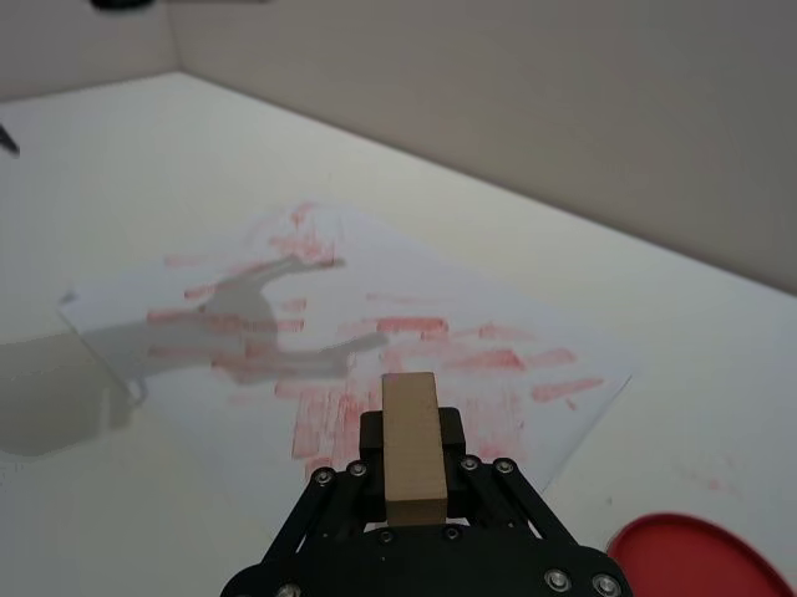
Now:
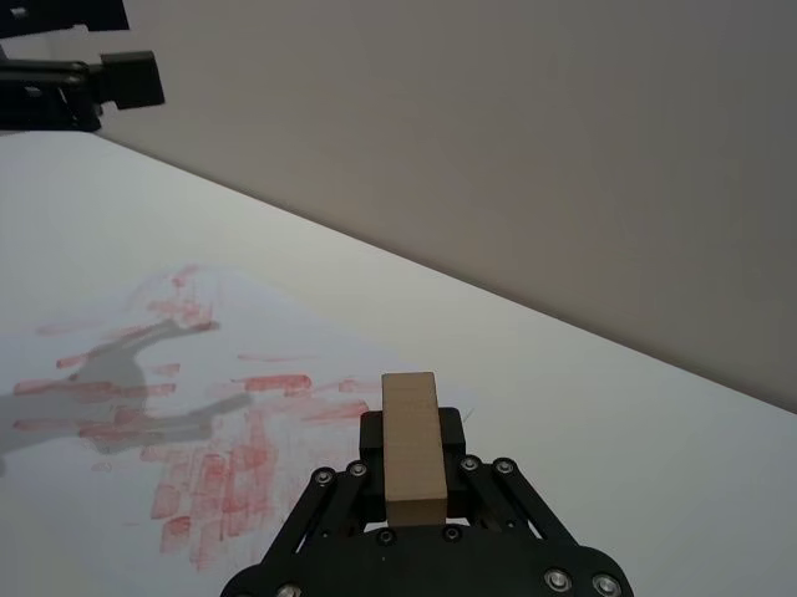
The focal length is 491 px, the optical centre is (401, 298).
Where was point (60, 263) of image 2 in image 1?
[180, 198]
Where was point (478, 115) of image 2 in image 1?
[642, 28]
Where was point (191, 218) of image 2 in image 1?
[303, 157]
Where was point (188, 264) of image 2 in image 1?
[305, 202]
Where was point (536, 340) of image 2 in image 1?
[701, 294]
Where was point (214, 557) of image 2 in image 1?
hidden
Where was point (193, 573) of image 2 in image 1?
hidden
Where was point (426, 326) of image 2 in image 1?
[569, 273]
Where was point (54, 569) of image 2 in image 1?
[200, 497]
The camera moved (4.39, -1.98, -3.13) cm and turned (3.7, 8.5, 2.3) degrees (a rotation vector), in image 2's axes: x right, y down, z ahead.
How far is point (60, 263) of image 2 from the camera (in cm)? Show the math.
Match in image 1: (180, 198)
Lens distortion: small
Without the rotation = (180, 198) rotated by (-3.7, -8.5, -2.3) degrees = (85, 235)
Disparity in y = 235 − 263 = -28 px
Pixels from centre = 235 − 298 = -63 px
Depth = (focal length × move down − pixels from centre × move ahead) ÷ disparity = (491 × (-1.98) − (-63) × (-3.13)) ÷ (-28) = (-972.18 − 197.19) ÷ (-28) = -1169.37 ÷ (-28) = 41.8 cm
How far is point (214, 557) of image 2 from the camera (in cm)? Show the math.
Match in image 1: hidden, so can't triangulate
Estimated depth ≈ 21.9 cm
